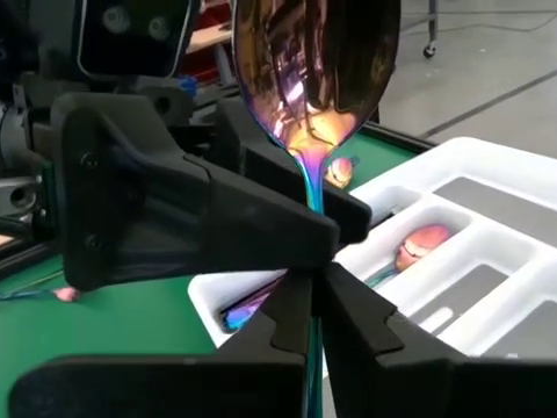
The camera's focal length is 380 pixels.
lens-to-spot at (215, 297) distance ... 34.5 cm
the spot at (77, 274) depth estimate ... 11.0 cm
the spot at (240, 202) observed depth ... 9.8 cm
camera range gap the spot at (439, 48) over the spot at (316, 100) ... 386.1 cm
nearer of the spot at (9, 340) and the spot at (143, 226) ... the spot at (143, 226)
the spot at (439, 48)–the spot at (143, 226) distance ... 455.7 cm
